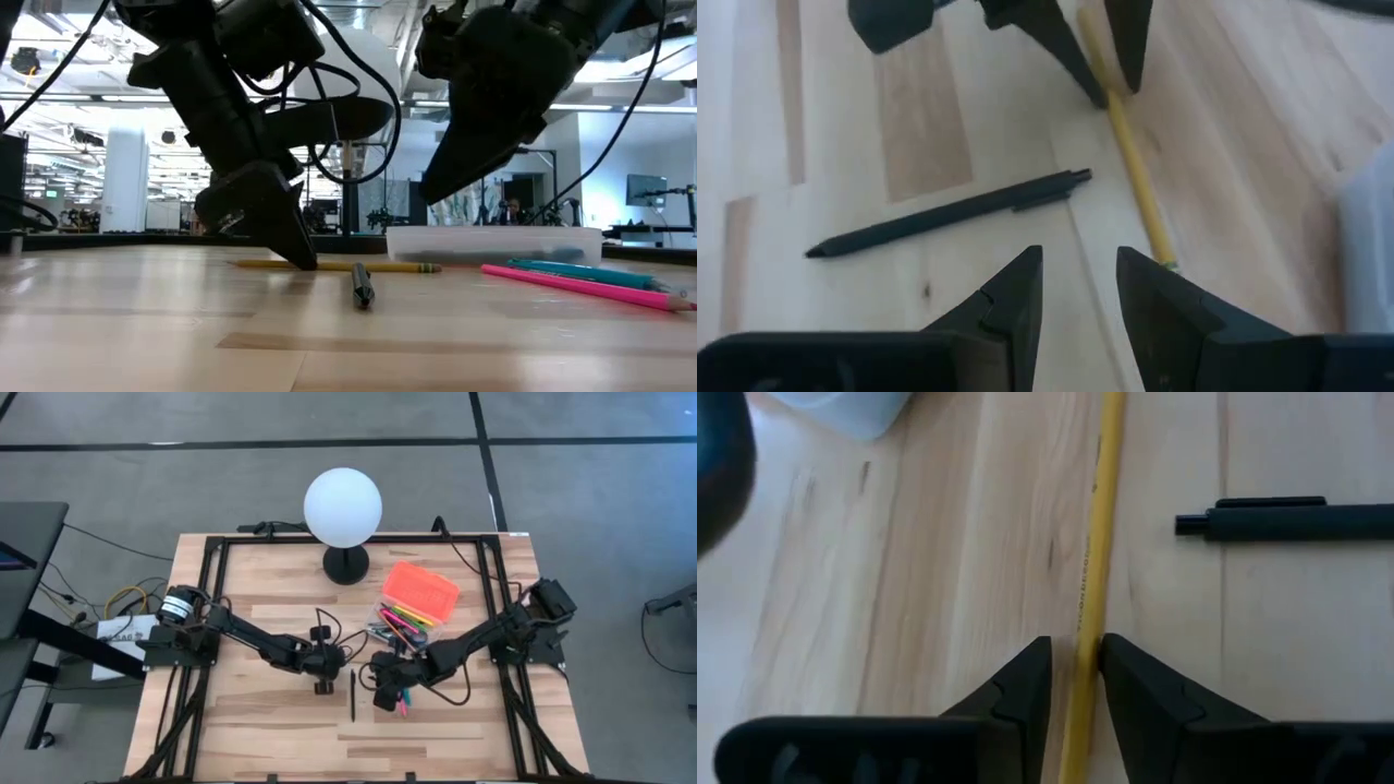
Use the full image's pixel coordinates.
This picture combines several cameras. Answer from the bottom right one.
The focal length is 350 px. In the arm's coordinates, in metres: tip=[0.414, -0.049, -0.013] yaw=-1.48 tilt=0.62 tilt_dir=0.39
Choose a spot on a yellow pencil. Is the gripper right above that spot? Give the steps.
Yellow pencil: pixel (1091, 566)
Spot straight below the gripper: (1080, 653)
Offset right in the picture ≈ 0.004 m
Offset up in the picture ≈ 0.025 m
Picture right, in the arm's axes = (cos(yaw), sin(yaw)) = (cos(-1.48), sin(-1.48)) = (0.091, -0.996)
Picture up, in the arm's axes = (-sin(yaw), cos(yaw)) = (0.996, 0.091)
Move = offset right × picture right + offset up × picture up = 0.004 × (0.091, -0.996) + 0.025 × (0.996, 0.091) = (0.025, -0.002) m
New position = tip + move = (0.414, -0.049) + (0.025, -0.002) = (0.439, -0.051) m
Length of the move = √(0.025² + (-0.002)²) = 0.025 m
Lined up (within 0.02 m)? 0.025 ≥ 0.02, so no
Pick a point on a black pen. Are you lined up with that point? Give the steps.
Black pen: pixel (1291, 518)
Spot straight below the gripper: (1080, 653)
Offset right in the picture ≈ 0.058 m
Offset up in the picture ≈ 0.033 m
Picture right, in the arm's axes = (cos(yaw), sin(yaw)) = (cos(-1.48), sin(-1.48)) = (0.091, -0.996)
Picture up, in the arm's axes = (-sin(yaw), cos(yaw)) = (0.996, 0.091)
Move = offset right × picture right + offset up × picture up = 0.058 × (0.091, -0.996) + 0.033 × (0.996, 0.091) = (0.038, -0.055) m
New position = tip + move = (0.414, -0.049) + (0.038, -0.055) = (0.452, -0.104) m
Length of the move = √(0.038² + (-0.055)²) = 0.067 m
Lined up (within 0.02 m)? 0.067 ≥ 0.02, so no
